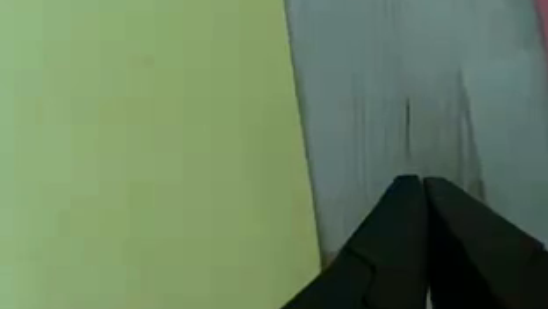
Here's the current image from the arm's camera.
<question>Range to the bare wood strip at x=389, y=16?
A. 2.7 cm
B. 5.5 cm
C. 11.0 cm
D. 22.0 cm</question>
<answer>C.</answer>
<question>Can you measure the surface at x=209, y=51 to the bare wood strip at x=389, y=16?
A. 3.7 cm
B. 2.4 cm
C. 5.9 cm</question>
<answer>A.</answer>
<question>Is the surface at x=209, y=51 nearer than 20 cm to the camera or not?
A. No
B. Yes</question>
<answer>B.</answer>
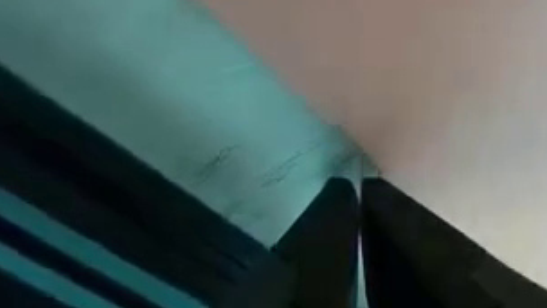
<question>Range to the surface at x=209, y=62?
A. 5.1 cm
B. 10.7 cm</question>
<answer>B.</answer>
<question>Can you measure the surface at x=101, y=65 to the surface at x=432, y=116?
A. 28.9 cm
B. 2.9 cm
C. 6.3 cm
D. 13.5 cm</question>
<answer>C.</answer>
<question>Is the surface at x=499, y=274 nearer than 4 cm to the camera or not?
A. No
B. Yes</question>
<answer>A.</answer>
